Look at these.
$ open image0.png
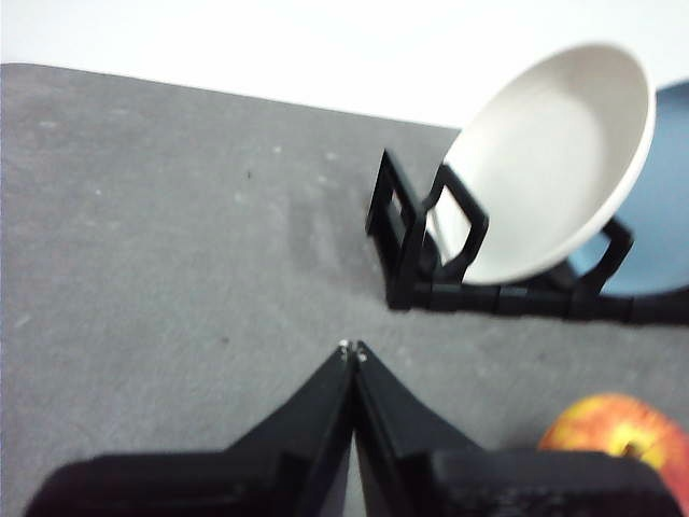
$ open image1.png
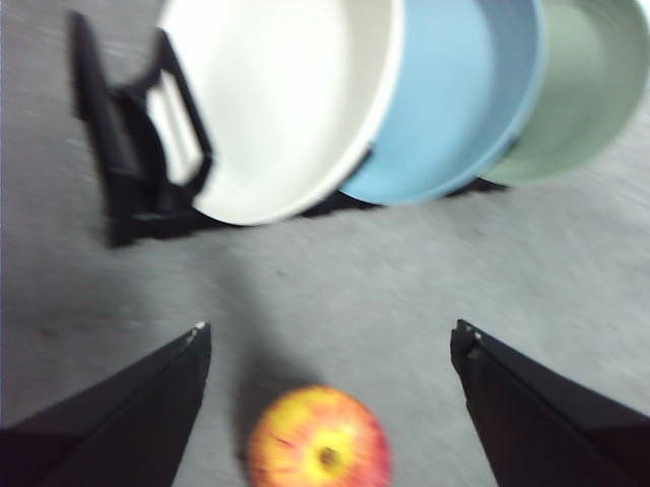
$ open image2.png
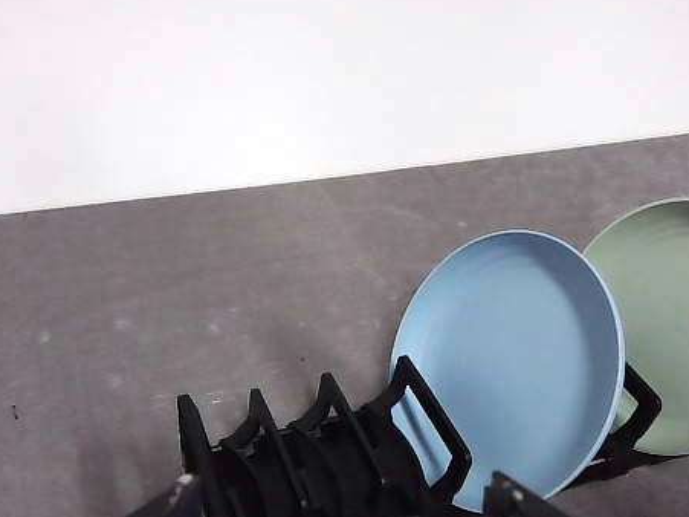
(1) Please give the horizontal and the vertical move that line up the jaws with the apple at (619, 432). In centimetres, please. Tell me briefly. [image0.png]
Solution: It needs 11.7 centimetres to the right and 7.5 centimetres down.
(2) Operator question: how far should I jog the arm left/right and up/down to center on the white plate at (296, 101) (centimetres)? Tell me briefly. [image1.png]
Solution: Move the gripper 2.5 centimetres to the left and 5.3 centimetres up.
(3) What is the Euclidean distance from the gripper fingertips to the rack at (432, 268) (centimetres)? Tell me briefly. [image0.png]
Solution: 25.5 centimetres from the fingertips.
